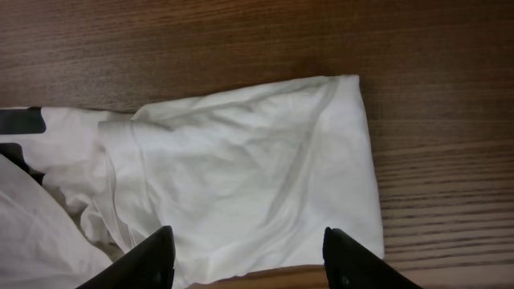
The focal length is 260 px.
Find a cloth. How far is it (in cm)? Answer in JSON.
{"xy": [238, 165], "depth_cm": 20.5}
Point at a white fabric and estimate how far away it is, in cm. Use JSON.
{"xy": [50, 259], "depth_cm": 21.5}
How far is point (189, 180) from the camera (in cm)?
20.6
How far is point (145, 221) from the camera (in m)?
0.209
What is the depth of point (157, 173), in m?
0.205
